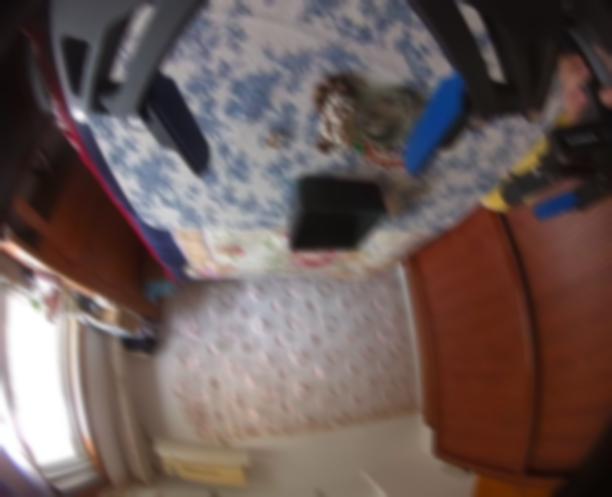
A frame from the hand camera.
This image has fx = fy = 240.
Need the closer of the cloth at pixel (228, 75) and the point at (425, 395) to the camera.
cloth at pixel (228, 75)

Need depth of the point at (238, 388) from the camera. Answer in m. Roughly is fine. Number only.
1.7

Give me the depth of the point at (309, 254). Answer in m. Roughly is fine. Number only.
1.3

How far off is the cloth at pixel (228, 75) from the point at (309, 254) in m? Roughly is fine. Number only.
1.2

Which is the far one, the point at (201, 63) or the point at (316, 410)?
point at (316, 410)

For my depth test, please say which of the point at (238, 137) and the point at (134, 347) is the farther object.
point at (134, 347)

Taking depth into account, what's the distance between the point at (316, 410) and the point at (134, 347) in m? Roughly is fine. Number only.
1.7

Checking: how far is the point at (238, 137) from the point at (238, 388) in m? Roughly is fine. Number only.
2.1

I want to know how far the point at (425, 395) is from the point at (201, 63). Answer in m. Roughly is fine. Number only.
2.6

